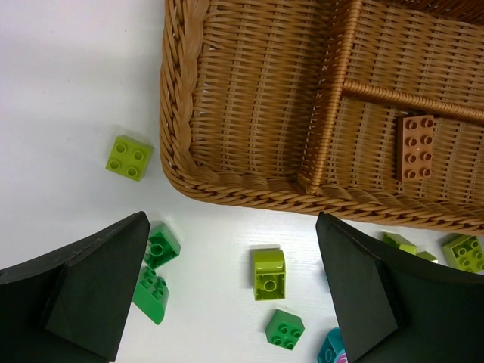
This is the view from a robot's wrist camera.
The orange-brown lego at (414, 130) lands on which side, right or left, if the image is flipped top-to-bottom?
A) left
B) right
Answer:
B)
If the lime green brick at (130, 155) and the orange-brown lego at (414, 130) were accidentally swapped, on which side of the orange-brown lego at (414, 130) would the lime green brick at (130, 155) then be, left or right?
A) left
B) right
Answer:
B)
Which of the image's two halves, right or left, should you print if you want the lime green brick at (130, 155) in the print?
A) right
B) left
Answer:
B)
